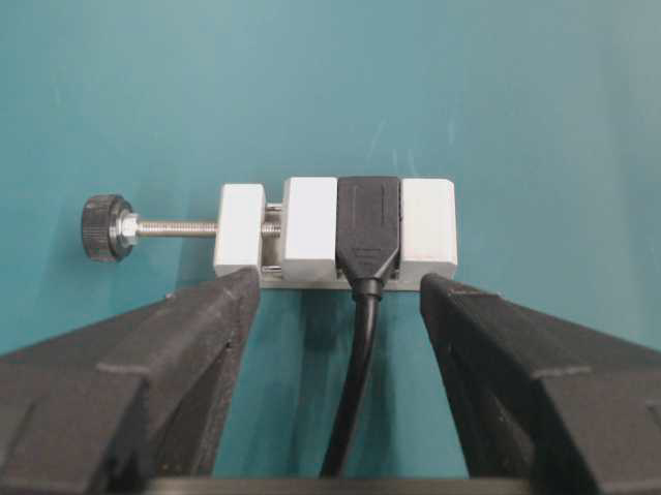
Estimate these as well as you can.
<question>Which would the camera see as farther away: the white block-shaped female connector @ (309, 223) or the surface at (552, 57)? Tell me briefly.</question>
<answer>The surface at (552, 57) sits farther back.</answer>
<question>Give me the range from the camera to the surface at (432, 260). Tell me briefly.</question>
<answer>The surface at (432, 260) sits about 7.4 in away.</answer>
<question>what's the real distance the surface at (537, 187) to the white block-shaped female connector @ (309, 223)
Tell me briefly.</question>
<answer>~3.3 in</answer>
<question>Okay, how far behind the surface at (332, 275) does the surface at (478, 128) sit? Tell me briefly.</question>
<answer>Just about 1.5 in.</answer>
<question>i need the depth for the surface at (231, 79)
Tell me briefly.</question>
<answer>About 9.9 in from the camera.</answer>
<question>Tell me the distance from the camera to the surface at (537, 187). Tell me briefly.</question>
<answer>Its depth is about 8.8 in.</answer>
<question>depth from camera for the surface at (642, 212)
Tell me briefly.</question>
<answer>Somewhere near 8.6 in.</answer>
